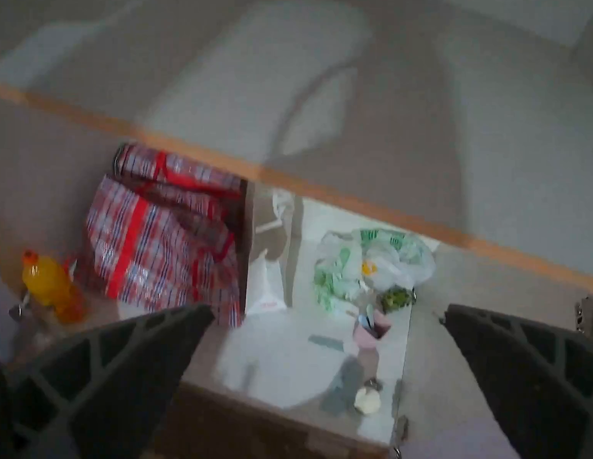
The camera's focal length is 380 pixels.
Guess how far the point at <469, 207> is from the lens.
About 26.9 cm.

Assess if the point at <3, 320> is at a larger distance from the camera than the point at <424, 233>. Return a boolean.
True

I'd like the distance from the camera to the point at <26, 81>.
About 29.6 cm.

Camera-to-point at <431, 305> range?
About 92.0 cm.

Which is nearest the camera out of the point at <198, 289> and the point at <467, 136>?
The point at <467, 136>.

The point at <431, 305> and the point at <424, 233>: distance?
About 73.0 cm.

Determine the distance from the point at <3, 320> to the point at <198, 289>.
About 45.7 cm.

